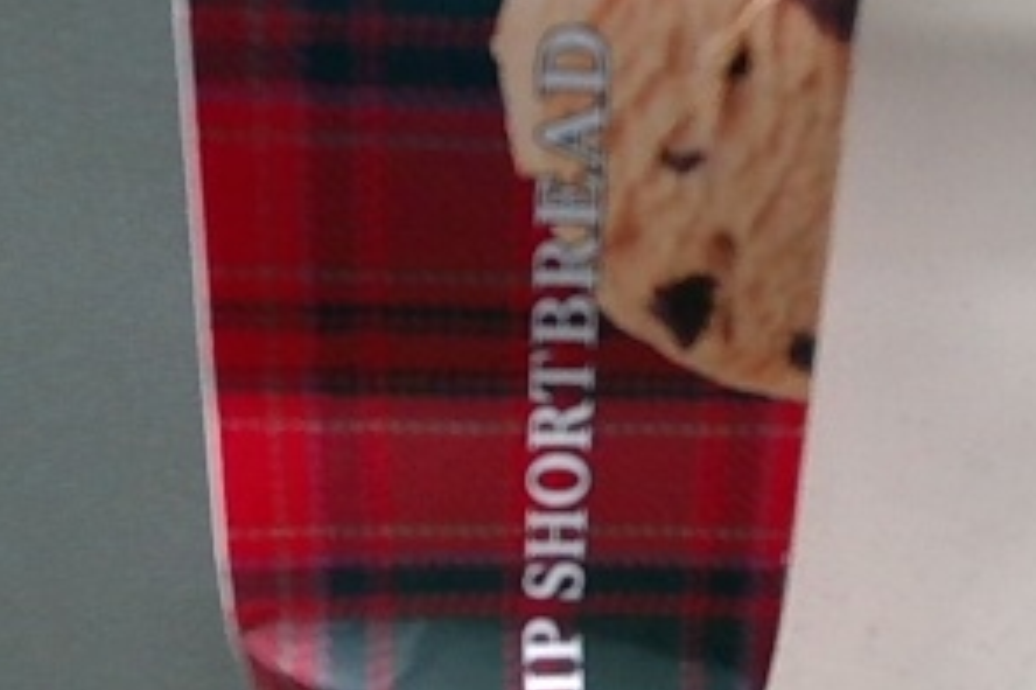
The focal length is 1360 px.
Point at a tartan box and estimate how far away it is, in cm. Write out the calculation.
Location: (509, 439)
Edges: (218, 506), (794, 466)
Apparent span = sqrt((794 - 218)^2 + (506 - 466)^2) = 577 px
Real span ≈ 3.6 cm
Depth = focal length * real span / apparent span = 1360 * 3.6 / 577 = 8.5 cm
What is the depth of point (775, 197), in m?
0.080
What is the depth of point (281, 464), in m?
0.083
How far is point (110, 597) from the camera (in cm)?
22.7
